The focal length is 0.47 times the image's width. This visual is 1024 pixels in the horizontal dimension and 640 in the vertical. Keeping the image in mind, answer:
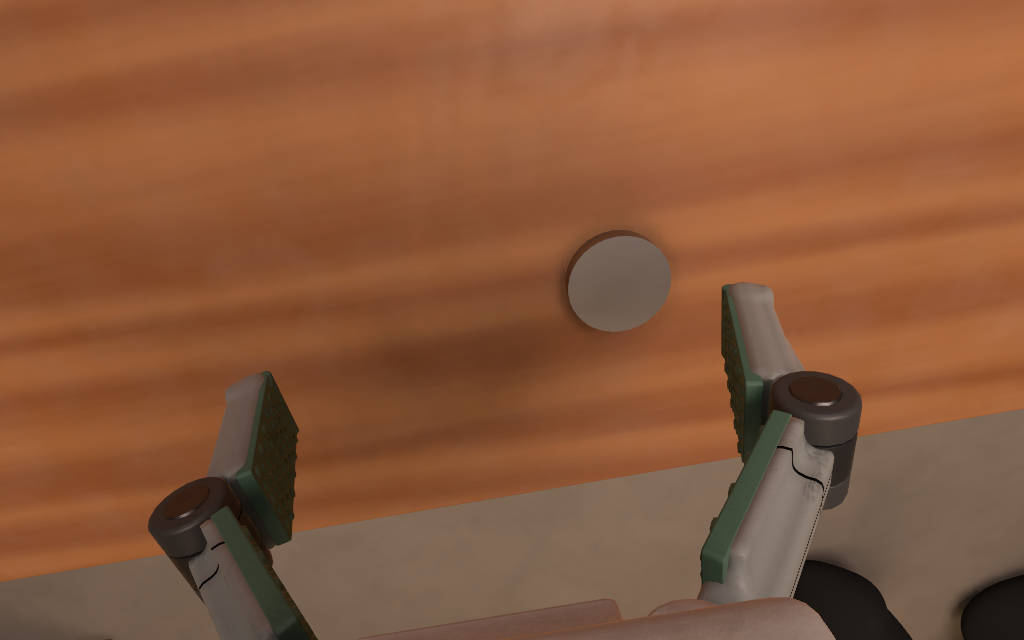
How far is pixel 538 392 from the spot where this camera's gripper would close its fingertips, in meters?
0.159

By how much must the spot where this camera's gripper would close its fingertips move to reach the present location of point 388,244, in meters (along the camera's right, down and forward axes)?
(-0.062, -0.053, 0.107)

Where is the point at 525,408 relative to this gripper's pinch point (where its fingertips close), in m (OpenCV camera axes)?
(0.013, 0.044, 0.159)

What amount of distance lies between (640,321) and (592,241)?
0.054m

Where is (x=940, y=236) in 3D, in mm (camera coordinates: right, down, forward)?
(238, -46, 276)

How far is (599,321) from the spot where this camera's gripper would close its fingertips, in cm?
13.3

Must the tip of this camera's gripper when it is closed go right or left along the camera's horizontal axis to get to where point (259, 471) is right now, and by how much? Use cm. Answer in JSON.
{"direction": "left", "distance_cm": 5.4}

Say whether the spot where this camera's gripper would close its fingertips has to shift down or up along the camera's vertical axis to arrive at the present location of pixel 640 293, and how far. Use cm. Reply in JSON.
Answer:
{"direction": "up", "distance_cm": 2.7}

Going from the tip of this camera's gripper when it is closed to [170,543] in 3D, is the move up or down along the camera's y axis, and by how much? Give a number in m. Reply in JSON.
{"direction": "down", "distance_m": 0.032}

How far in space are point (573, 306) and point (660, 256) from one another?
0.053 m

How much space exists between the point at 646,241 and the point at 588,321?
0.175 feet

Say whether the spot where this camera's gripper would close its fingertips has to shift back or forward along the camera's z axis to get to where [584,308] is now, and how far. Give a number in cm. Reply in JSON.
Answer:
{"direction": "forward", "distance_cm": 11.7}

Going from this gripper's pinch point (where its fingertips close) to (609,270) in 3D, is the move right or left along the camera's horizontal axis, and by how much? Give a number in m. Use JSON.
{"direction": "right", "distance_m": 0.056}

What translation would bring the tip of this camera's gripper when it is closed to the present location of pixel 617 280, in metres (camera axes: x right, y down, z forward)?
(0.061, -0.034, 0.110)

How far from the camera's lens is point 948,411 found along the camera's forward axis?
333 mm

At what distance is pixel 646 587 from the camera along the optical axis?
1621mm

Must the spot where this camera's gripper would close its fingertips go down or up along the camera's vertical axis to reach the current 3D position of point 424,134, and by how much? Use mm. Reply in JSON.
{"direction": "up", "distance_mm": 103}

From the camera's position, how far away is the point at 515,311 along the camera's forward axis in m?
0.286

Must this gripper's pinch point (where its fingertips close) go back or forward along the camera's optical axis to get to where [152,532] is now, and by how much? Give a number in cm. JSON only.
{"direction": "back", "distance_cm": 5.7}

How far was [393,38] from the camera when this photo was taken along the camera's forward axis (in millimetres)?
223
